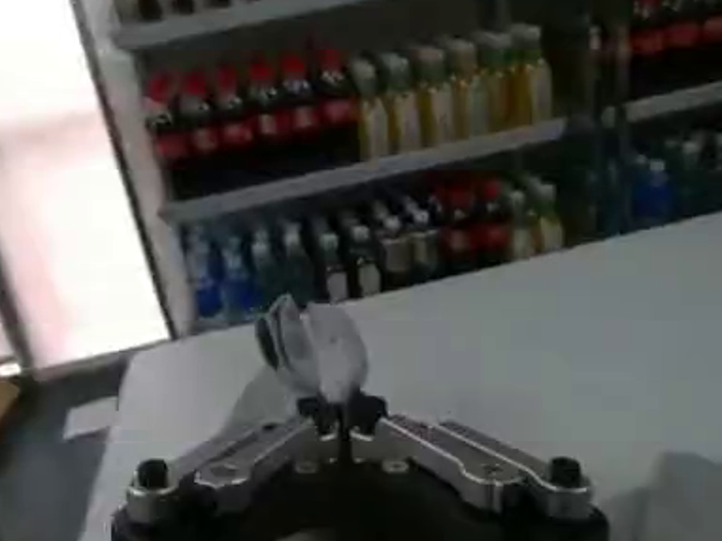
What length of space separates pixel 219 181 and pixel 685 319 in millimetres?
972

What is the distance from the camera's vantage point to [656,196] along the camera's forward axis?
1.457 m

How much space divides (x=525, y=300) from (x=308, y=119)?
81.5 centimetres

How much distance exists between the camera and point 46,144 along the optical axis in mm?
1715

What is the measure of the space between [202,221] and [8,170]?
68.5cm

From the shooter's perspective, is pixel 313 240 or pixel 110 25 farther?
pixel 313 240

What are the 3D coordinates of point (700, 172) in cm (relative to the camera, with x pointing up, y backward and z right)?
(22.2, -146.8, 75.6)

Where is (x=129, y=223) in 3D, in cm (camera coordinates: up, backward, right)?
(14.5, -184.4, -71.5)

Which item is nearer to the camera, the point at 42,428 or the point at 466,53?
the point at 466,53

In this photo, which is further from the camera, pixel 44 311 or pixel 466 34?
pixel 44 311

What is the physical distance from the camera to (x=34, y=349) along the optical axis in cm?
194.1

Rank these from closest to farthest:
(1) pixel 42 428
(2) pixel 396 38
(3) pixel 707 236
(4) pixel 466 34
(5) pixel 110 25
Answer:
(3) pixel 707 236 < (5) pixel 110 25 < (4) pixel 466 34 < (2) pixel 396 38 < (1) pixel 42 428

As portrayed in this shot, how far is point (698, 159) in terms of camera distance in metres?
1.451

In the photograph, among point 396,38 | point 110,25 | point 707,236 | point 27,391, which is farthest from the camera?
point 27,391

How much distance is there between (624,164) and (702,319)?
88.2 cm

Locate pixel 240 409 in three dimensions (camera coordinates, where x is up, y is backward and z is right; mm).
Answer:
(-104, -463, -91)

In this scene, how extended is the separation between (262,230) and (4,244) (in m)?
0.954

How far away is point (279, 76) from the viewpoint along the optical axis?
1.263m

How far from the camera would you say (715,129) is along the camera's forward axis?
1.543m

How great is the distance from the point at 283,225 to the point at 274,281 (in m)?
0.144

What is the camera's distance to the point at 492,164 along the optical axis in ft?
5.128

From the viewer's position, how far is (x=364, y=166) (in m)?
1.286

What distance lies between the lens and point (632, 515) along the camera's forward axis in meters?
0.335
